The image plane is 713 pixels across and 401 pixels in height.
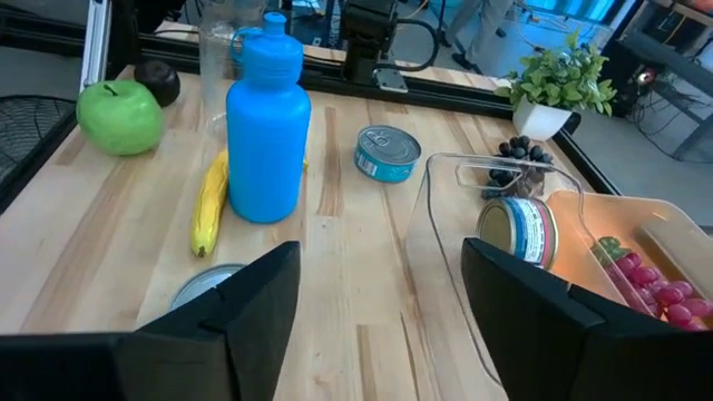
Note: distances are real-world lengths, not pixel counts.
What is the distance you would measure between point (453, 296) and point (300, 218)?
0.178m

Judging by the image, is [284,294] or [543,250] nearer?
[284,294]

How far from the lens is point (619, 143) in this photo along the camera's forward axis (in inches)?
107.24

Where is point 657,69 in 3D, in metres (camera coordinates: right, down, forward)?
(2.462, -1.038, 2.914)

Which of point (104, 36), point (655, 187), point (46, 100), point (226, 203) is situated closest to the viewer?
point (226, 203)

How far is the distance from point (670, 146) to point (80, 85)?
3690 millimetres

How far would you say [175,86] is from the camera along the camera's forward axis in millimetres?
475

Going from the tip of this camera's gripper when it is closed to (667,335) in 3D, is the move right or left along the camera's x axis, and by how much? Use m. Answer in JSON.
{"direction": "right", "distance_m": 0.029}

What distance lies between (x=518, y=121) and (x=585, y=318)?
0.646 meters

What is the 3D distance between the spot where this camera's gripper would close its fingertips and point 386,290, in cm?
25.3

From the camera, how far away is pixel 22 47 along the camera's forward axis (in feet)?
1.735

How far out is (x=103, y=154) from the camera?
40.0 centimetres

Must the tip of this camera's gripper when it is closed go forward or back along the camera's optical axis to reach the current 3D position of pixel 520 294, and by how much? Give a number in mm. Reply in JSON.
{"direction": "back", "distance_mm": 34}

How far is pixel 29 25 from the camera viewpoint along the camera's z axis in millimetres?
541

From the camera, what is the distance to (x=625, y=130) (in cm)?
291.9

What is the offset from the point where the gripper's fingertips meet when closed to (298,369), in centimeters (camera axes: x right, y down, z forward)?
(-5.5, 11.5, 17.2)

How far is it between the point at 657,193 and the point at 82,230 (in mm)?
2942

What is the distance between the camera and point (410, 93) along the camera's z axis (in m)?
0.630

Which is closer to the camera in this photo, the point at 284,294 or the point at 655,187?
the point at 284,294

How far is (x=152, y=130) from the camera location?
394 mm

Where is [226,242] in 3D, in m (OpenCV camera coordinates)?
(-0.125, 0.044, 0.352)

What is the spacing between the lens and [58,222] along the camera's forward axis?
328 millimetres

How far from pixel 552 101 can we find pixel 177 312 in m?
0.625

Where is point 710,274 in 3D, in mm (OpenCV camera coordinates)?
(405, 88, 409)

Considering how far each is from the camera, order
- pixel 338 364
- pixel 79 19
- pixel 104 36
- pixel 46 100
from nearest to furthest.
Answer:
pixel 338 364 → pixel 104 36 → pixel 79 19 → pixel 46 100

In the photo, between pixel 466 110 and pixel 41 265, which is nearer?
pixel 41 265

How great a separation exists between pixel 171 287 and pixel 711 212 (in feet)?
10.088
